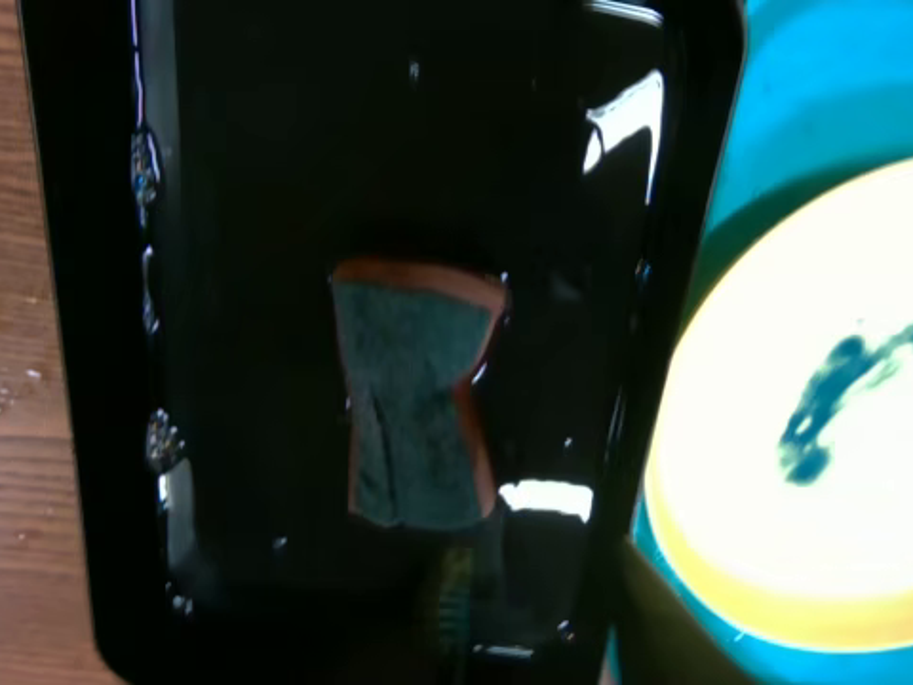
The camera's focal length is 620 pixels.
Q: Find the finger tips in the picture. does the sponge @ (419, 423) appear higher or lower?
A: higher
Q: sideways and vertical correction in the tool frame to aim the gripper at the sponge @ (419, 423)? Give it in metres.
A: left: 0.04; down: 0.04
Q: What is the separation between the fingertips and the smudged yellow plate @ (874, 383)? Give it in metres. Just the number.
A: 0.18
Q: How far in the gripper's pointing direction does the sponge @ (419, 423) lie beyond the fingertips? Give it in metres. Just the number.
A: 0.11
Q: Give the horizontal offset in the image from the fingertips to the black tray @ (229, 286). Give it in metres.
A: left: 0.11
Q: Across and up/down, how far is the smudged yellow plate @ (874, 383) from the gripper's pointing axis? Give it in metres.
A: right: 0.13; down: 0.04
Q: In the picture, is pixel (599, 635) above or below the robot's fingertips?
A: below
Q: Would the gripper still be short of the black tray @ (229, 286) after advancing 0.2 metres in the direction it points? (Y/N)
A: N
